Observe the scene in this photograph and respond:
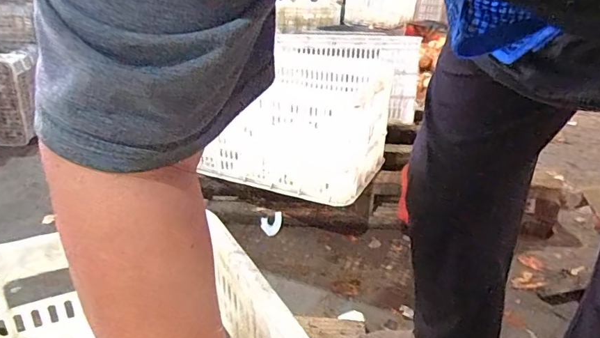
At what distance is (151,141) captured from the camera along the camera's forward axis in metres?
0.231

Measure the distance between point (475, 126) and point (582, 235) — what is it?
103.5 cm

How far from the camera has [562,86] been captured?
42.7 cm

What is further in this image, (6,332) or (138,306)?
(6,332)

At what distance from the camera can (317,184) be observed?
3.634 ft

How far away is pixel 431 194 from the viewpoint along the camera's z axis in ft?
1.957

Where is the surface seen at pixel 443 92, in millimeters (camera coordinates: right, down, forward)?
(181, -95, 563)

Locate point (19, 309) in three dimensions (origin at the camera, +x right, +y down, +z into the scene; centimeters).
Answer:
(-30.0, 15.1, 47.0)

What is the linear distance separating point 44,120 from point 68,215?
0.052 meters

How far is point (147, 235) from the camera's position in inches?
9.56

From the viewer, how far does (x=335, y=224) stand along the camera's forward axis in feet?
4.178

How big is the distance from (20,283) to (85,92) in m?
0.352

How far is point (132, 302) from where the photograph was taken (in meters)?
0.247

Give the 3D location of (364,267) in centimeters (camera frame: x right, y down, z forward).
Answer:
(16.4, 25.3, 112.1)

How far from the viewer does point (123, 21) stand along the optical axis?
202 mm

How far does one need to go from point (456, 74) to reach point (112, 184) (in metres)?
0.450

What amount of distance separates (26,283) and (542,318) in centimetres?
100.1

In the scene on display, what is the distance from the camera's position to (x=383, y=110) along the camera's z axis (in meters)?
1.172

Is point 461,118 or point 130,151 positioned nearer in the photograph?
point 130,151

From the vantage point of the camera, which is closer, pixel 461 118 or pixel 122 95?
pixel 122 95

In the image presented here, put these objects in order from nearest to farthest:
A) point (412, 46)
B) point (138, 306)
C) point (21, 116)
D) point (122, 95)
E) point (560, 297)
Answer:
point (122, 95) → point (138, 306) → point (560, 297) → point (412, 46) → point (21, 116)

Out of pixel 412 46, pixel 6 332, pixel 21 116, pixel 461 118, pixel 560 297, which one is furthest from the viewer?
pixel 21 116

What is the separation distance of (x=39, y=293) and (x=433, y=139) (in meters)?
0.493
